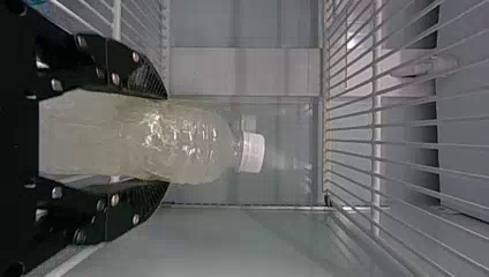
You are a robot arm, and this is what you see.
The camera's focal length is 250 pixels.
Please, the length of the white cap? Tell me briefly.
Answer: About 0.03 meters.
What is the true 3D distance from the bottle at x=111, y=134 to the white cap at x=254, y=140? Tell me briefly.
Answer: ~0.10 meters
